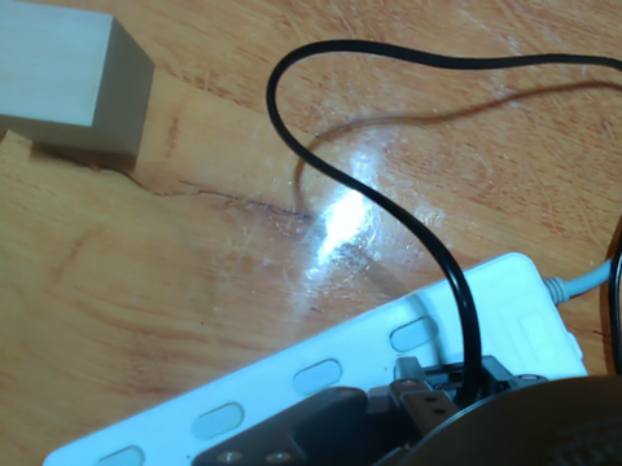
Prompt: From the camera, how far is the point at (x=315, y=159)?
Response: Roughly 28.2 cm.

Prompt: For this image, determine the depth of the point at (x=58, y=149).
Response: Roughly 29.3 cm.

Prompt: Work out how far the point at (x=267, y=34) is from the camera's viewpoint.
Response: Roughly 29.3 cm.

